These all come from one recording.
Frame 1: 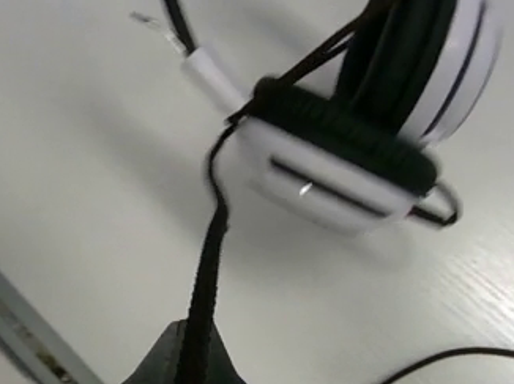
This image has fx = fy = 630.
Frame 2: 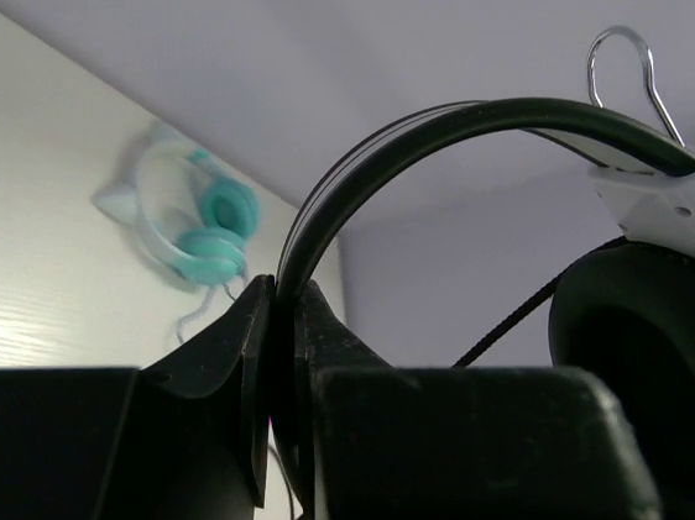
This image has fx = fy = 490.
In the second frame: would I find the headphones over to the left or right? left
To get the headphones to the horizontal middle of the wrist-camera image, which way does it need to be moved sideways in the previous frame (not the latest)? left
